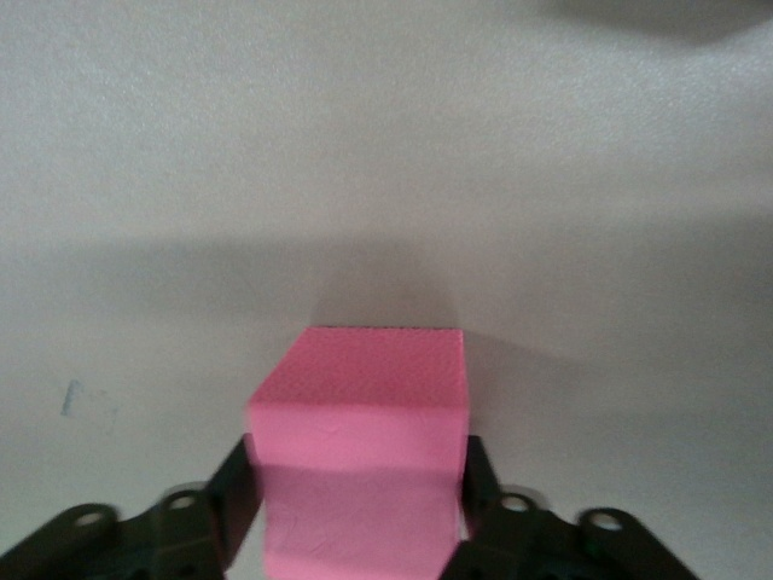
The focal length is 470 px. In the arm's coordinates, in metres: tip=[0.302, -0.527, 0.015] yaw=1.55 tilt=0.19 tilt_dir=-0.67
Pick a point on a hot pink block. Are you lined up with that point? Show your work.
Hot pink block: pixel (358, 419)
Spot straight below the gripper: (360, 472)
Offset right in the image ≈ 0.006 m
Offset up in the image ≈ 0.039 m
Image right, in the arm's axes = (cos(yaw), sin(yaw)) = (cos(1.55), sin(1.55)) = (0.021, 1.000)
Image up, in the arm's axes = (-sin(yaw), cos(yaw)) = (-1.000, 0.021)
Move = offset right × image right + offset up × image up = 0.006 × (0.021, 1.000) + 0.039 × (-1.000, 0.021) = (-0.039, 0.007) m
New position = tip + move = (0.302, -0.527) + (-0.039, 0.007) = (0.263, -0.520) m
Length of the move = √((-0.039)² + 0.007²) = 0.040 m
Lined up (within 0.02 m)? 0.040 ≥ 0.02, so no
